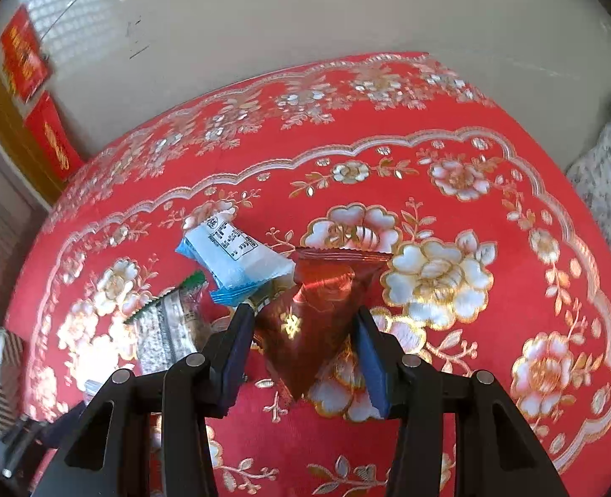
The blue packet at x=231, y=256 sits 0.138 m from the camera.
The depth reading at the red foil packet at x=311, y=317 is 0.102 m.
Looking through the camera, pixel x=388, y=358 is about 0.079 m away.
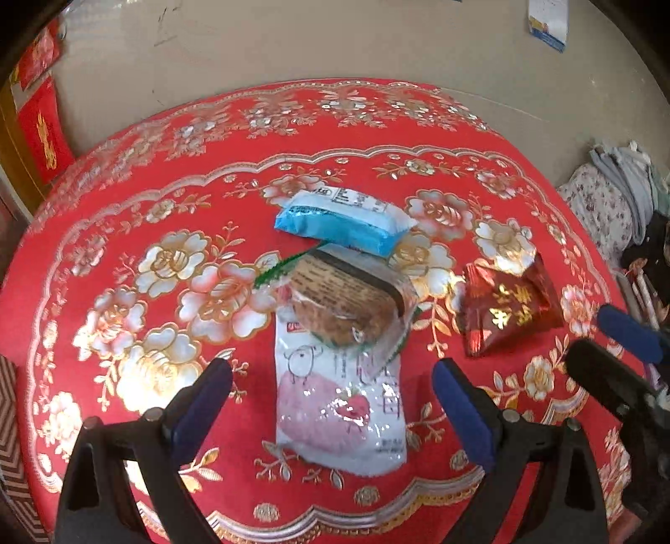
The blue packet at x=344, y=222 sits 0.140 m from the camera.
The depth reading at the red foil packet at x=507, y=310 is 0.113 m.
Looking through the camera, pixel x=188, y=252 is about 0.157 m away.
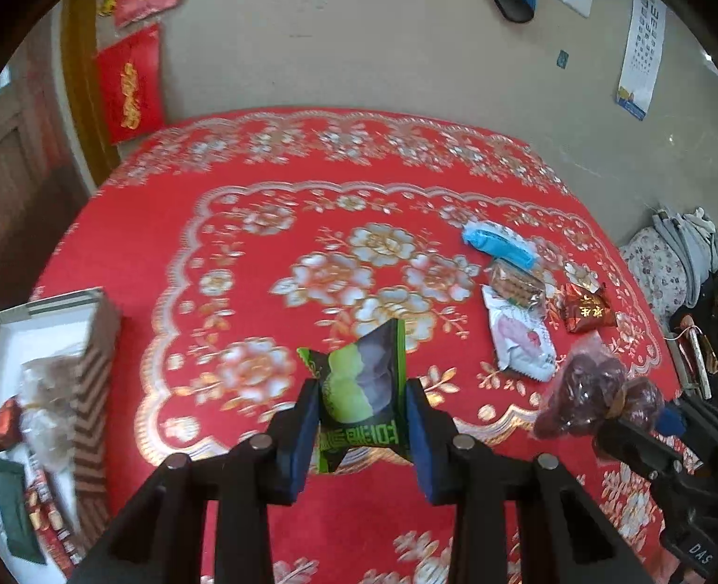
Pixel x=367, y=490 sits 0.136 m from the camera.
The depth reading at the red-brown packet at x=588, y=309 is 0.215 m.
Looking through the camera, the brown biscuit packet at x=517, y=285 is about 0.206 m away.
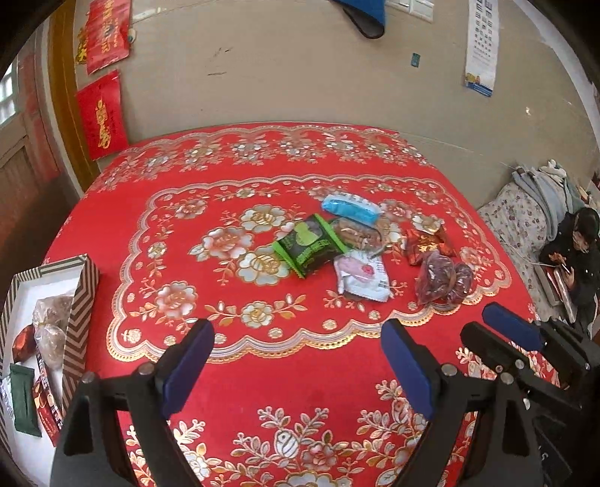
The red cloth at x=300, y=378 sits 0.177 m from the camera.
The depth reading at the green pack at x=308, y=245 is 0.233 m.
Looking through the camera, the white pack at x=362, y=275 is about 0.224 m away.
